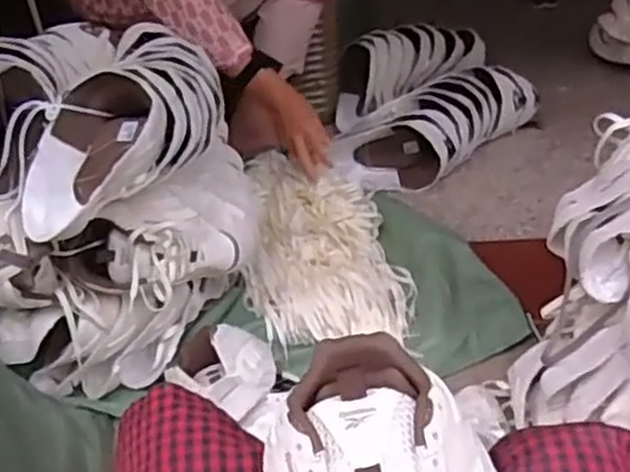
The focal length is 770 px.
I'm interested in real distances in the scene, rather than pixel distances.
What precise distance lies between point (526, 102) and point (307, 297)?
0.695m

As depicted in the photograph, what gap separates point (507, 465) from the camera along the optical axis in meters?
0.489

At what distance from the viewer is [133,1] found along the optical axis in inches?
54.43

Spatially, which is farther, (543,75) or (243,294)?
(543,75)

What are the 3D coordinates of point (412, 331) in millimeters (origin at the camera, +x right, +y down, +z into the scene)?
(136, 135, 1091)

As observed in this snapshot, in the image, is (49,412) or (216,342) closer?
(49,412)

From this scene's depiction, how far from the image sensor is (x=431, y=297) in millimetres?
1129

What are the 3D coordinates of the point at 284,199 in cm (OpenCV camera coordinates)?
(-5.3, -6.2, 130.2)

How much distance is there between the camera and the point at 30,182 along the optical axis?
880 mm

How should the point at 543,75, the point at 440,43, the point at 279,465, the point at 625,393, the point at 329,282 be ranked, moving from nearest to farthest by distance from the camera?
the point at 279,465, the point at 625,393, the point at 329,282, the point at 440,43, the point at 543,75

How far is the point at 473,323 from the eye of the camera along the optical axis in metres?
1.088

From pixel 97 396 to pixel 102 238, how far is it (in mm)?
228

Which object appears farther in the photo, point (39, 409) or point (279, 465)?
point (39, 409)

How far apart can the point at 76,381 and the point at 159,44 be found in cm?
48.8

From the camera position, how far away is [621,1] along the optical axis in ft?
5.773

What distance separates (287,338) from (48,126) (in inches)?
17.15

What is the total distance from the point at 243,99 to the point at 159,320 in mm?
643

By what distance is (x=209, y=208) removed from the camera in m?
0.998

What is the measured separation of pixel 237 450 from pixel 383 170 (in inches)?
39.52

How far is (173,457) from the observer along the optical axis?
1.524ft

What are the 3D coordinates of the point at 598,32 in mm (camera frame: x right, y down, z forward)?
(655, -471, 1808)

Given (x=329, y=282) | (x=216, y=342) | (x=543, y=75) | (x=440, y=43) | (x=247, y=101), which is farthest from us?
(x=543, y=75)

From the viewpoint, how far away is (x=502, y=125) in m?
1.512
